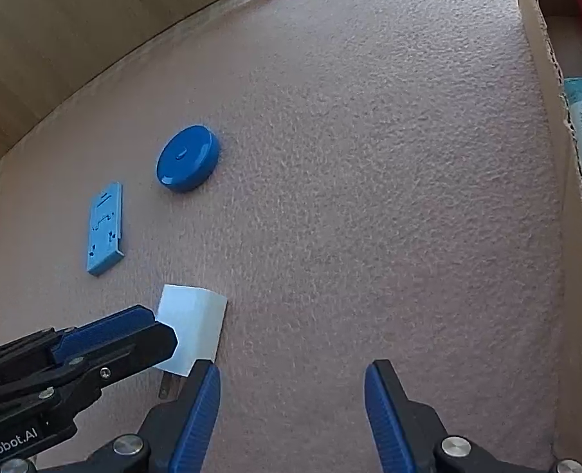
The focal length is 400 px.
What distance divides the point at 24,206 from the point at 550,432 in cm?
54.9

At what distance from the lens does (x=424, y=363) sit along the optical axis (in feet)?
0.513

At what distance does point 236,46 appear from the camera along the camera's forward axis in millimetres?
319

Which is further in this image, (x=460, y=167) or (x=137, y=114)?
(x=137, y=114)

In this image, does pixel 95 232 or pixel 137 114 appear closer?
pixel 95 232

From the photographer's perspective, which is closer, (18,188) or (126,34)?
(126,34)

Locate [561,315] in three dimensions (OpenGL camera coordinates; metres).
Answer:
(0.113, -0.030, -0.136)

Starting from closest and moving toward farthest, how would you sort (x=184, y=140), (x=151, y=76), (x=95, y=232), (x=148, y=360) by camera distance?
(x=148, y=360) → (x=184, y=140) → (x=95, y=232) → (x=151, y=76)

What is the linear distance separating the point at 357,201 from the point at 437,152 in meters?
0.049

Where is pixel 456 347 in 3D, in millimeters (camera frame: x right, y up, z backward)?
(70, -46, -153)

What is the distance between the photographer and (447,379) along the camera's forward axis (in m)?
0.149

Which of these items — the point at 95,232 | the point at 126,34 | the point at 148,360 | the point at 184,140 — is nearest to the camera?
the point at 148,360

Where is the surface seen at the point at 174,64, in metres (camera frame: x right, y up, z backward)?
(-0.115, 0.174, -0.360)

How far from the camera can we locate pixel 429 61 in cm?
21.7

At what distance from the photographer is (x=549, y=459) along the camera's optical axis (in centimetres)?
11.5

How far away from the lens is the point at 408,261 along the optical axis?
178 millimetres

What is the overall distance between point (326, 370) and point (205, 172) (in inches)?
6.03

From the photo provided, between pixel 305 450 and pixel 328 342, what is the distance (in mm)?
53

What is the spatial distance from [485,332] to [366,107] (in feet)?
0.472

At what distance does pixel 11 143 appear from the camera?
1.832 ft

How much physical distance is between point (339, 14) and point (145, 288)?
0.249 meters

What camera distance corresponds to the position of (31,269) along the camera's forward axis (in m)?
0.350

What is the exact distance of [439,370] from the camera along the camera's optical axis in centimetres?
15.2
